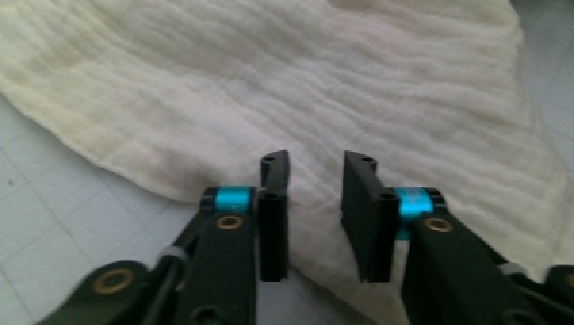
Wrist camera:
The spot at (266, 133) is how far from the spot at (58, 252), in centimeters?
Roughly 8.3 cm
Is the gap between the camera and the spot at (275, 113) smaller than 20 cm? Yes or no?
Yes
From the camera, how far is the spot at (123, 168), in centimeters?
Roughly 11.6 cm
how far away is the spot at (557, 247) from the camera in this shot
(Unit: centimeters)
Roughly 9.6 cm
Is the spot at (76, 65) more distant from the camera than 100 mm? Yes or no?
Yes
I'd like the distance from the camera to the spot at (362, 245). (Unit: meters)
Roughly 0.081 m
